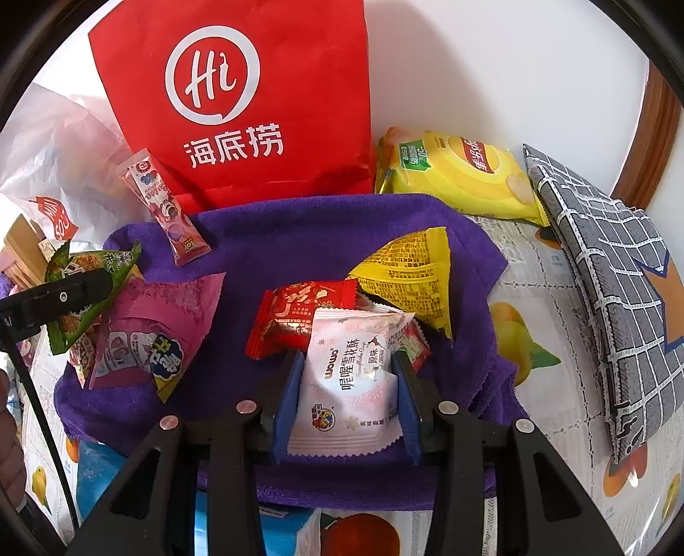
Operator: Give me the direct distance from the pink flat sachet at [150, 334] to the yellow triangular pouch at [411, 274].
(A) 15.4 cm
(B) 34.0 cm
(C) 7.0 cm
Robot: A
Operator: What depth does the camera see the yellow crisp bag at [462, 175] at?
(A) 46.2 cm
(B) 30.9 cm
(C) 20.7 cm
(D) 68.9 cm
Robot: C
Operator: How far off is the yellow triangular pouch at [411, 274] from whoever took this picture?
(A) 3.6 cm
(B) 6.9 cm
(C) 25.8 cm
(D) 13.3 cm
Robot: D
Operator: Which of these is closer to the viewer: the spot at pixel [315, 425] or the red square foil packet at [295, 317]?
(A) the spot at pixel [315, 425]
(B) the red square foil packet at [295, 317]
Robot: A
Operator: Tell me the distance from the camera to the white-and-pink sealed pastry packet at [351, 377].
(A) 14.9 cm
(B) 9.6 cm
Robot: B
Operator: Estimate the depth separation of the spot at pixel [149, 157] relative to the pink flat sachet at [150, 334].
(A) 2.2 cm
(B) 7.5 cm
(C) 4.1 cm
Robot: C
